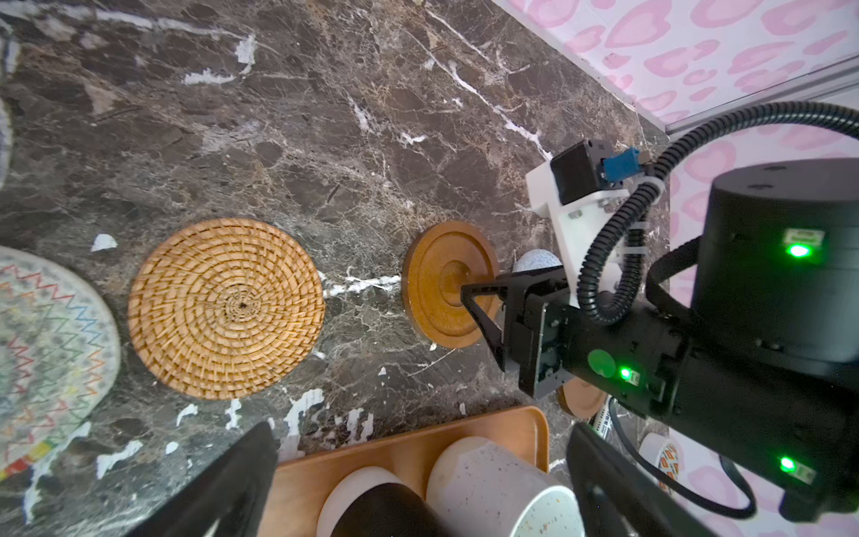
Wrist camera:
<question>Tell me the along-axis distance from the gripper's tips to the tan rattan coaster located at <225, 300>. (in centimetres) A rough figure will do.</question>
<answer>About 10 centimetres</answer>
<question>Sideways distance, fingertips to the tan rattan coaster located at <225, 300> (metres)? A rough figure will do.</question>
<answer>Left: 0.12 metres</answer>
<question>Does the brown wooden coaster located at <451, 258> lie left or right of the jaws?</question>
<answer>Right</answer>
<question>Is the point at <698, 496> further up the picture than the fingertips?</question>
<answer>No</answer>
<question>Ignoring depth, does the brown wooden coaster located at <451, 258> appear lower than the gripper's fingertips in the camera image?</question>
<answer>No</answer>
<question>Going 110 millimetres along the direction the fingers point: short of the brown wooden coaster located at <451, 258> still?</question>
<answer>Yes</answer>
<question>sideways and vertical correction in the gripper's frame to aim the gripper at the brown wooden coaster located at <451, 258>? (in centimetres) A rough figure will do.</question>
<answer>Right: 3 centimetres, down: 3 centimetres</answer>
